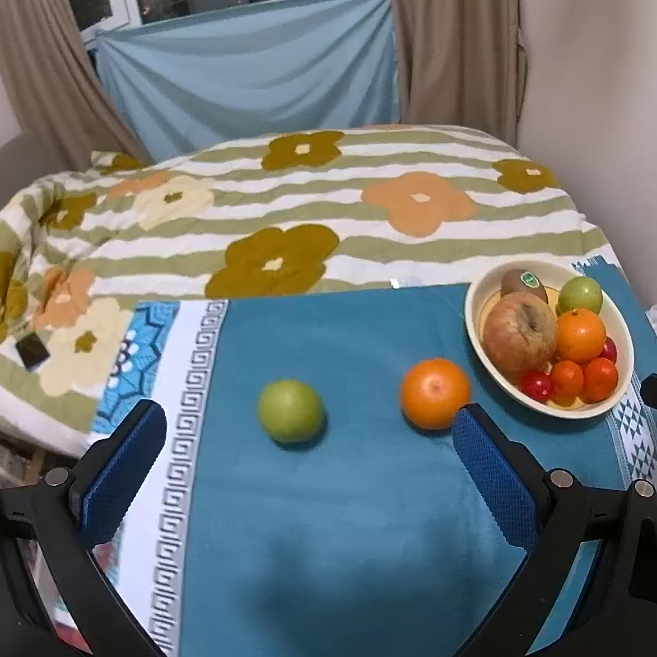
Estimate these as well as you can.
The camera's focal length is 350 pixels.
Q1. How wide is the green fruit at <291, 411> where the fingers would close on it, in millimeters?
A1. 55 mm

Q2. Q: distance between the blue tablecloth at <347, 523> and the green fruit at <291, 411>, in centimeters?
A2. 9.9 cm

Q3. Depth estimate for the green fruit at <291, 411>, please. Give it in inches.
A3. 9.7 in

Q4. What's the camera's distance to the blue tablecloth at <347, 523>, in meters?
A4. 0.223 m

